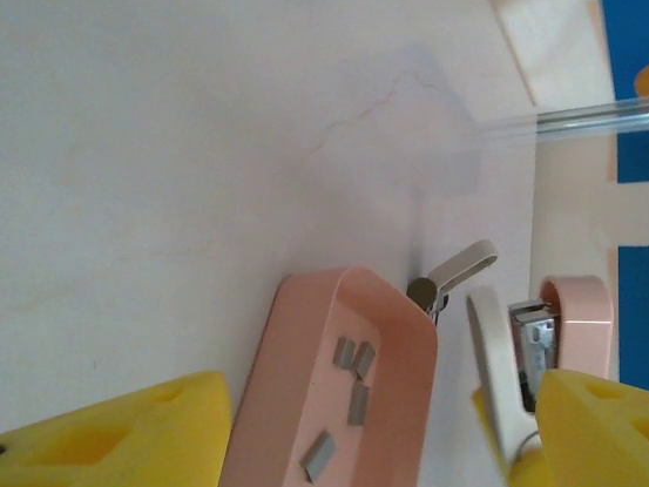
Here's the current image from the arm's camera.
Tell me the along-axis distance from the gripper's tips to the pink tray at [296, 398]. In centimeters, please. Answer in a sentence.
Looking down the gripper's axis, the fingertips are behind the pink tray at [296, 398] by 7.9cm.
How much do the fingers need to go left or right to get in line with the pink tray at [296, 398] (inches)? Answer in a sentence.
The lateral move that lines the hand up with the pink tray at [296, 398] is 1.5in left.
